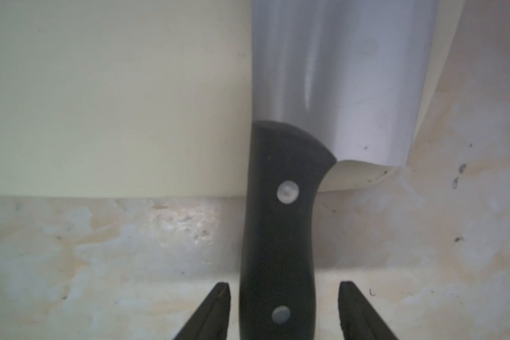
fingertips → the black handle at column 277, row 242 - 3.0 cm
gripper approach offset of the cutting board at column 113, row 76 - 1.4 cm
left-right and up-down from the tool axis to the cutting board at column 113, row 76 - Left 6.0 cm, then up 7.8 cm
